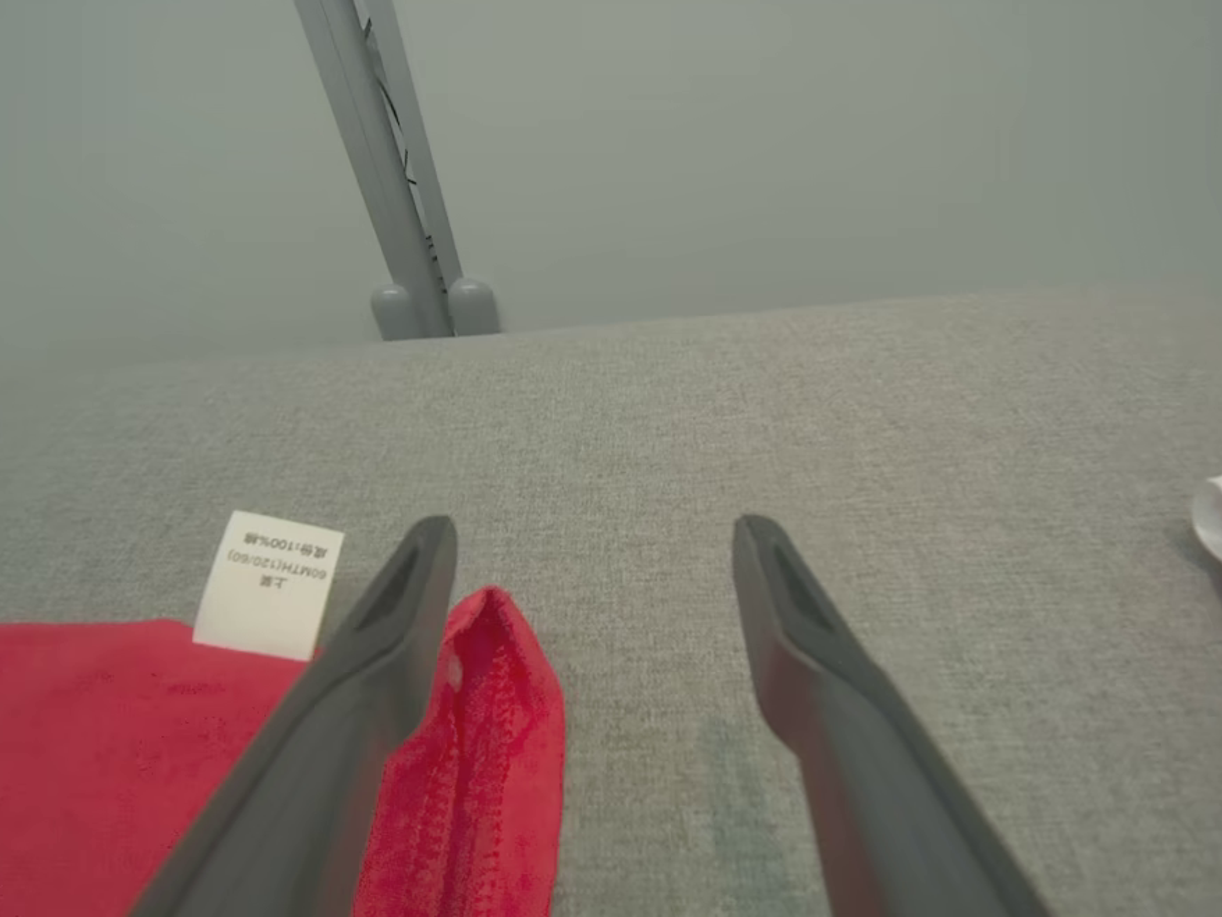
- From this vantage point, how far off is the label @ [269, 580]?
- 6.0 inches
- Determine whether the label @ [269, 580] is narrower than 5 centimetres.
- yes
